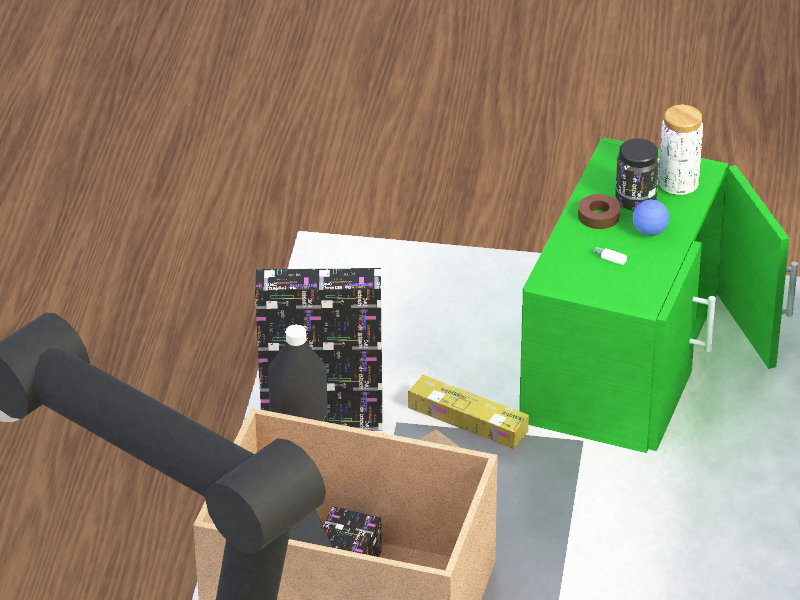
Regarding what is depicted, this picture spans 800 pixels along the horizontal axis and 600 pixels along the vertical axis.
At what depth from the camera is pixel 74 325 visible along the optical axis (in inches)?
234.09

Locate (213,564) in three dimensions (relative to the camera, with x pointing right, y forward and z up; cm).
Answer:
(-26.8, 420.5, -38.0)

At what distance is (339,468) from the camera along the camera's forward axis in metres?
4.37

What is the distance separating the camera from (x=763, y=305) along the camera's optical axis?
470.8 cm

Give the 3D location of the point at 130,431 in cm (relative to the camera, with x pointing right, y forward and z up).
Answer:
(-34.4, 373.2, -16.8)

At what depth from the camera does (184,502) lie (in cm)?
554.5

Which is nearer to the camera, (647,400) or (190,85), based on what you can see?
(647,400)

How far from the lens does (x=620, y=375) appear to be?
4.52 metres

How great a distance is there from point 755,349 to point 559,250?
43.2cm

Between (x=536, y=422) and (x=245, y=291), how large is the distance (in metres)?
1.50

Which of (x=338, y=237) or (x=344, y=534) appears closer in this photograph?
(x=344, y=534)

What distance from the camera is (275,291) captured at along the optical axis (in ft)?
14.62

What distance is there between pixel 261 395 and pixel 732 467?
746 millimetres

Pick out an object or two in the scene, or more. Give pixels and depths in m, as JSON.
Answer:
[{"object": "plug", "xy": [610, 255], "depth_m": 4.529}]

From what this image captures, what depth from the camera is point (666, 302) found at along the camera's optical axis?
14.629 ft

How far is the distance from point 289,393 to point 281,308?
165 mm

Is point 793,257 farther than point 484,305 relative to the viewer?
Yes

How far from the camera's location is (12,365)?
12.579ft
